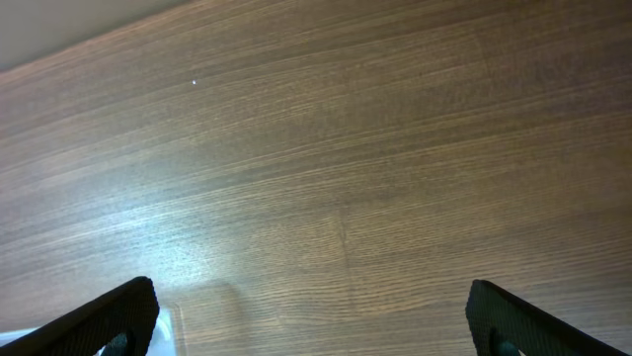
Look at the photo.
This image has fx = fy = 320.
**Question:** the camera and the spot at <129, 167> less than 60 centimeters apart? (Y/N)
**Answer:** Y

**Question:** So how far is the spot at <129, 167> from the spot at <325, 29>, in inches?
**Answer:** ~10.7 inches

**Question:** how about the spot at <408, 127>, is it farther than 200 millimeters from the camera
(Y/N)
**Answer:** Y

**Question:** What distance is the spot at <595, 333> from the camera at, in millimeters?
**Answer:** ~260 millimeters

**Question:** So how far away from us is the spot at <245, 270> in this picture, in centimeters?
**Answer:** ~32.4 centimeters

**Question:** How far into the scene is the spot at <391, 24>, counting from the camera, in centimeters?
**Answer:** ~33.3 centimeters

